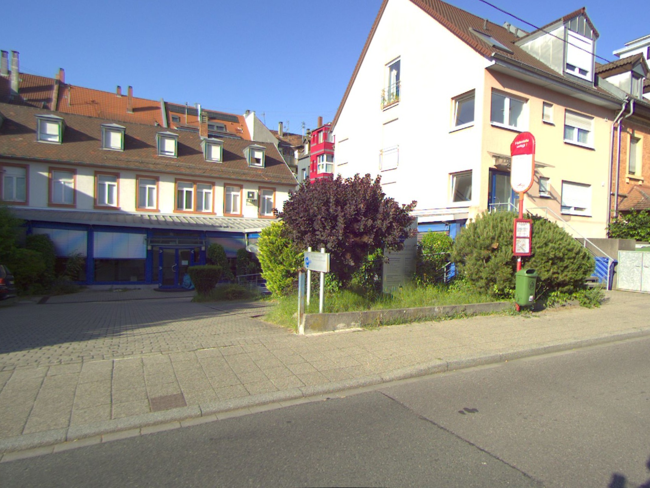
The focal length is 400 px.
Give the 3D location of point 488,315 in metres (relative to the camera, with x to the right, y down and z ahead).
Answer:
(3.17, 1.34, 7.60)

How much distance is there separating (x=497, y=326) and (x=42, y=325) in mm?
8555

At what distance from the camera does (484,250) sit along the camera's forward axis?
334 inches

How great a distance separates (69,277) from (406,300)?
18.7 m

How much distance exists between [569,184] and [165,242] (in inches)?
776

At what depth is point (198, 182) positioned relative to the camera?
26811 mm

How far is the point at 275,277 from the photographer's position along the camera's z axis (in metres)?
14.1

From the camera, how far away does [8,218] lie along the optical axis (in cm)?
1903

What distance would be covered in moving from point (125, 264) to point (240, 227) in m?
7.73

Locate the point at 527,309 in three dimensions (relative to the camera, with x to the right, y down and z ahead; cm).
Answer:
(425, 132, 820)

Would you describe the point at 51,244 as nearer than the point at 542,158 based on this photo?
No

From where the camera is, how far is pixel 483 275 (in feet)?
27.4

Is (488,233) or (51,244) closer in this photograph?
(488,233)

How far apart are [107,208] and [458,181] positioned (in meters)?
19.9

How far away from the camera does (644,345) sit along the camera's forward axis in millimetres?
6259

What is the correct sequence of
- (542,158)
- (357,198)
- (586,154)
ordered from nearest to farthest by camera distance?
1. (357,198)
2. (542,158)
3. (586,154)

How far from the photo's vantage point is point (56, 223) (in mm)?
20592

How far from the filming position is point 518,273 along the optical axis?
7.88 m

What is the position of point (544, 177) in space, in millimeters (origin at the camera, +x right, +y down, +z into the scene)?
(8788, -2527, 15547)

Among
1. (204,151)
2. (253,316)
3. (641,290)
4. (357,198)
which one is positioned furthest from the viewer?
(204,151)

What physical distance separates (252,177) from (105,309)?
17143 millimetres

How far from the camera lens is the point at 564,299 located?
361 inches

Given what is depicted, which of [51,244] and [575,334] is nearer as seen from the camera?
[575,334]
